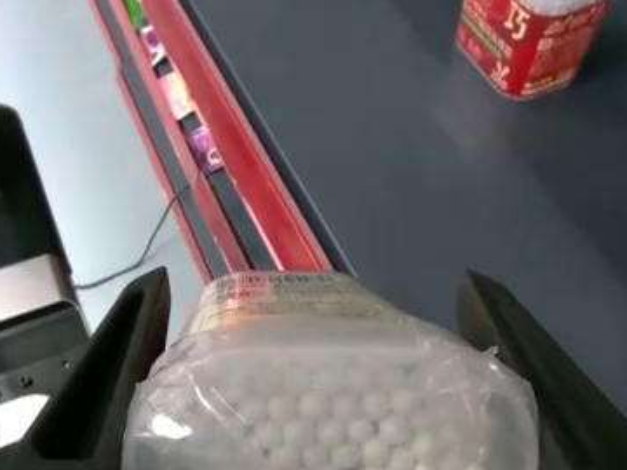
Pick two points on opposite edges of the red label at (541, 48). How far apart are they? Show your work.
Physical span ~ 7.9 cm
Opposite edges: (460, 45), (585, 50)
Apparent span = sqrt((585 - 460)**2 + (50 - 45)**2) = 125 px
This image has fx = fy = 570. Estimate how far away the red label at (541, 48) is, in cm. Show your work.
Distance from the camera = focal length * physical span / apparent span = 570 * 7.9 / 125 = 36.0 cm
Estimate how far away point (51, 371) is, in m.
0.443
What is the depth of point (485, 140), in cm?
36.0
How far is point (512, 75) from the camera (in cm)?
35.5
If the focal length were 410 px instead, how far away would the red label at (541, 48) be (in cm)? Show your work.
Distance from the camera = focal length * physical span / apparent span = 410 * 7.9 / 125 = 25.9 cm
